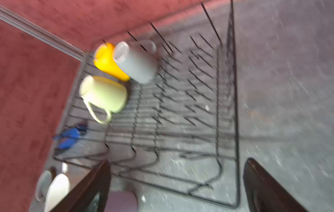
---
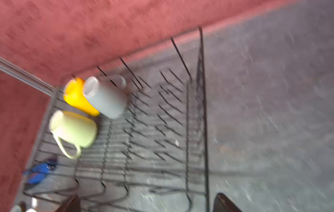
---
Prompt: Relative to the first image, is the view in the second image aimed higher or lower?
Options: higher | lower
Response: higher

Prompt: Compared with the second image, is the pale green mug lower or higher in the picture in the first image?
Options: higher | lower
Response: higher

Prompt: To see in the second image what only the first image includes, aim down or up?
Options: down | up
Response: down

